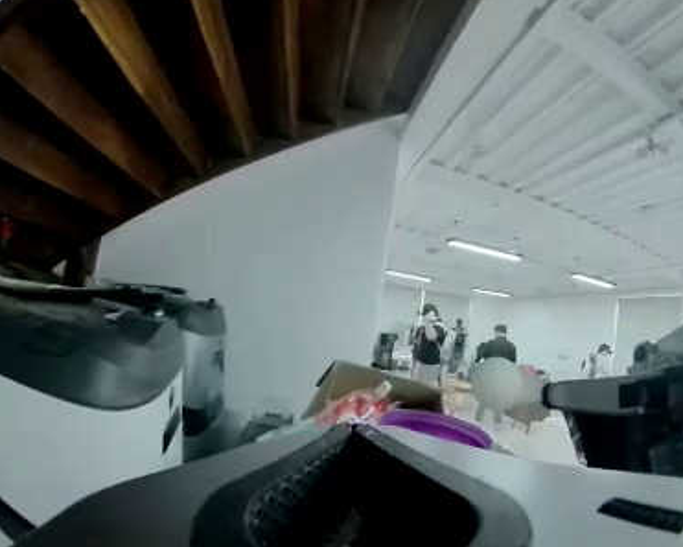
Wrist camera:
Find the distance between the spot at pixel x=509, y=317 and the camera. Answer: It's roughly 5148 millimeters from the lens.
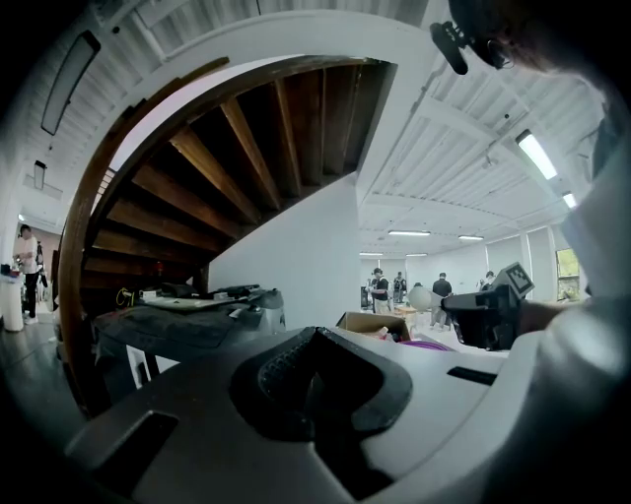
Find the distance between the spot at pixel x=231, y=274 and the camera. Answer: It's roughly 1539 millimeters from the lens.
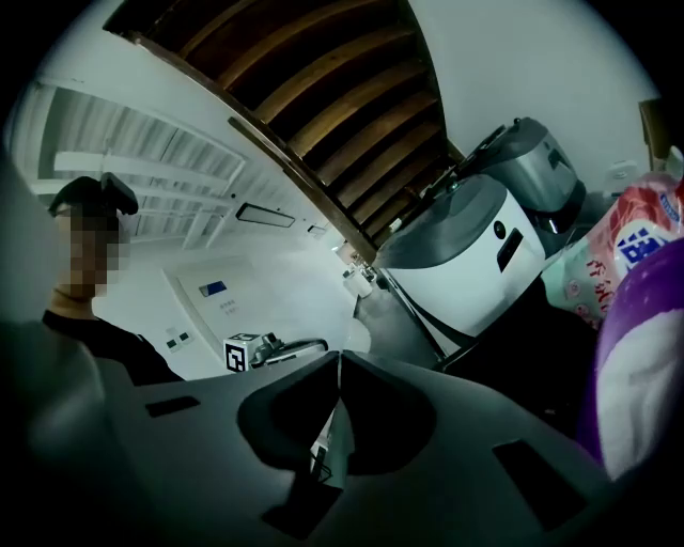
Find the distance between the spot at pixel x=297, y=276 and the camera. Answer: It's roughly 2880 millimeters from the lens.
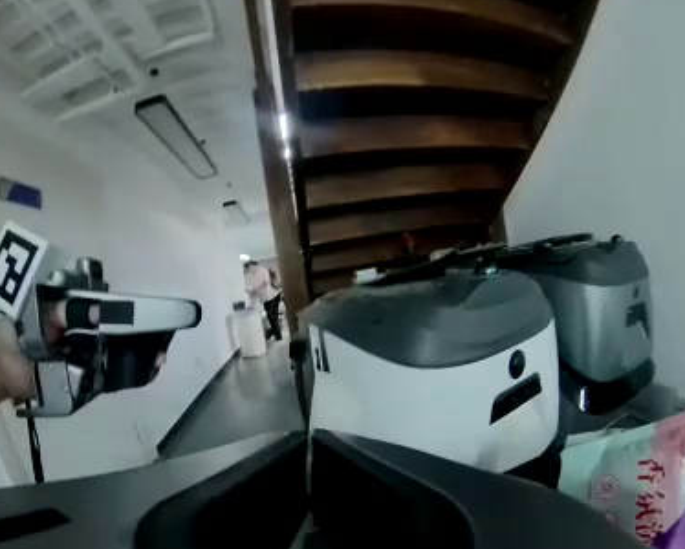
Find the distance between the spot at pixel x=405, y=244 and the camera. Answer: It's roughly 1567 millimeters from the lens.
